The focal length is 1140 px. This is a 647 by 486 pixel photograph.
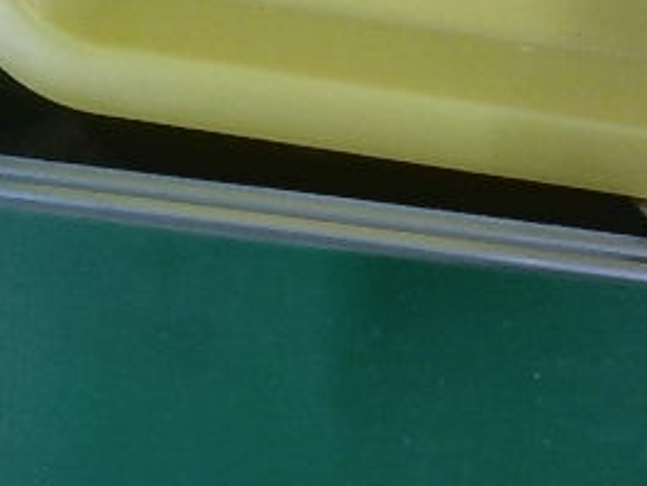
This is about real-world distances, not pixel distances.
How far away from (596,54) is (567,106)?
2.5 cm

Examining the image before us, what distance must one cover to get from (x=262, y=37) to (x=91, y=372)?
0.079 metres

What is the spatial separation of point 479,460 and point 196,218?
70mm

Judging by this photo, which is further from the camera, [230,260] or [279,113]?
[279,113]

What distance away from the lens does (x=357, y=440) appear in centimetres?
21.3

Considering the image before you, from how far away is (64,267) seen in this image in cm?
20.2

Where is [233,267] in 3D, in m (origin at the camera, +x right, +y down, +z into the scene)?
(-0.016, 0.004, 0.202)

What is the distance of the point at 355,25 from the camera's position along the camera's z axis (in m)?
0.249

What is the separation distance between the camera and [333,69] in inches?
9.16

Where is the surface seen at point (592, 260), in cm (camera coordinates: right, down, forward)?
(4.7, 0.3, 20.5)

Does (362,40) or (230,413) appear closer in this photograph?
(230,413)

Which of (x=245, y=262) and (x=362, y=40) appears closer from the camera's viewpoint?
(x=245, y=262)

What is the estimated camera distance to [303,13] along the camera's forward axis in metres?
0.250

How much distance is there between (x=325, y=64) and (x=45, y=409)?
0.089 meters

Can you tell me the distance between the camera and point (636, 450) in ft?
0.701

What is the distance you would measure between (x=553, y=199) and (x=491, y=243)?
4.0cm

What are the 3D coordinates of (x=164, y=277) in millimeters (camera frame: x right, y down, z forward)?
(-29, 6, 203)

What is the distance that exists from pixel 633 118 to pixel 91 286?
0.114 metres

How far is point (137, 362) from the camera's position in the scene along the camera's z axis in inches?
8.19

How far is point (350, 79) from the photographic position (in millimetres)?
231

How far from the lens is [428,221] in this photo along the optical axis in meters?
0.213
